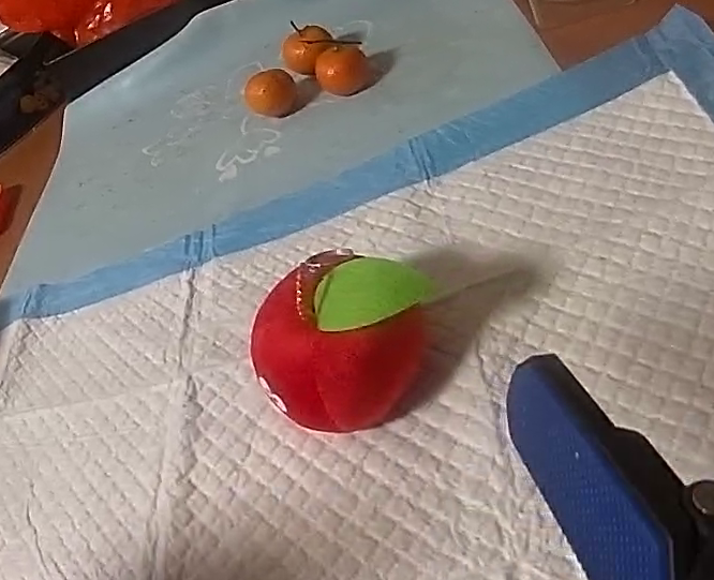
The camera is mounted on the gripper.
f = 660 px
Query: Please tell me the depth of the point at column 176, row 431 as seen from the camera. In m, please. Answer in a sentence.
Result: In this image, the depth of the point at column 176, row 431 is roughly 0.285 meters.
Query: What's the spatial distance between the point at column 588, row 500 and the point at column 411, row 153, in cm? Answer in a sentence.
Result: The segment joining the point at column 588, row 500 and the point at column 411, row 153 has a length of 26.9 centimeters.
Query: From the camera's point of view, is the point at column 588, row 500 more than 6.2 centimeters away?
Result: Yes
